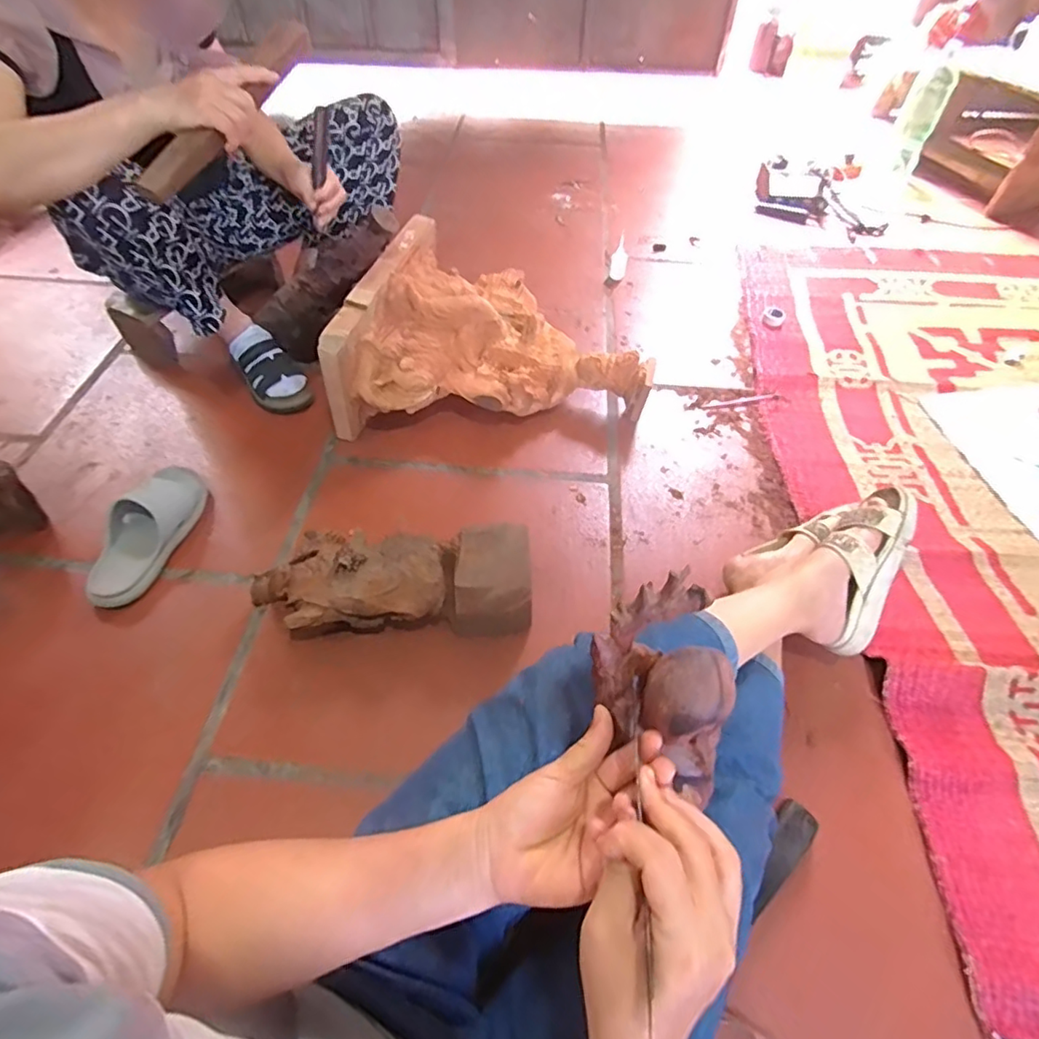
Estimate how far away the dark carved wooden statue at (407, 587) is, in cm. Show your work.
Edge pixels: (250, 583), (532, 582)
Actual span parallel to the image plane ≈ 39.1 cm
Span in the image = √((532 − 250)² + (583 − 582)²) = 282 px
Focal length ≈ 560 px
Depth = focal length × actual span ÷ span in the image = 560 × 39.1 ÷ 282 = 77.6 cm
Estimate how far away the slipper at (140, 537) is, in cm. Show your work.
Edge pixels: (189, 469), (91, 605)
Actual span parallel to the image plane ≈ 25.5 cm
Span in the image = √((189 − 91)² + (605 − 469)²) = 168 px
Depth = focal length × actual span ÷ span in the image = 560 × 25.5 ÷ 168 = 85.0 cm
